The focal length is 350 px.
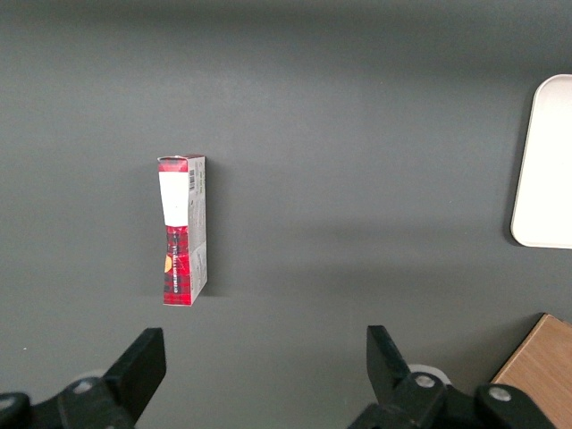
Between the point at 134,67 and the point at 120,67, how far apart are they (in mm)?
21

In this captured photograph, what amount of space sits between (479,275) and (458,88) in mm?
297

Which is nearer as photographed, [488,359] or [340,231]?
[340,231]

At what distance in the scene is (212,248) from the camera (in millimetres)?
557

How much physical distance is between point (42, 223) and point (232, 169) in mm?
316

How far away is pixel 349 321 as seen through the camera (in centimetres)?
58.1

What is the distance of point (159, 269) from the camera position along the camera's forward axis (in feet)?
1.85

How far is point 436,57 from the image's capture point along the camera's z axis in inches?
19.53

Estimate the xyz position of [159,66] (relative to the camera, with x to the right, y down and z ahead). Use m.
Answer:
(-0.187, -0.221, 0.500)

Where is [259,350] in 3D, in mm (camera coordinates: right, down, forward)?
(-49, 225, 591)

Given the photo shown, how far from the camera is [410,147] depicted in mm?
523

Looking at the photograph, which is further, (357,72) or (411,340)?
(411,340)

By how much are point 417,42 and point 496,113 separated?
0.16 meters

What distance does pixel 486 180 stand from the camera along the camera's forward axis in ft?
1.75

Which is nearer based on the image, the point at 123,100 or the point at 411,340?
the point at 123,100

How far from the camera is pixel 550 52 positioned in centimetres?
49.6

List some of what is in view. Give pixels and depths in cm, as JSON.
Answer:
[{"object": "tray", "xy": [547, 161], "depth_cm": 52.6}]

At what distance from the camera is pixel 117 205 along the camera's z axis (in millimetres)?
541
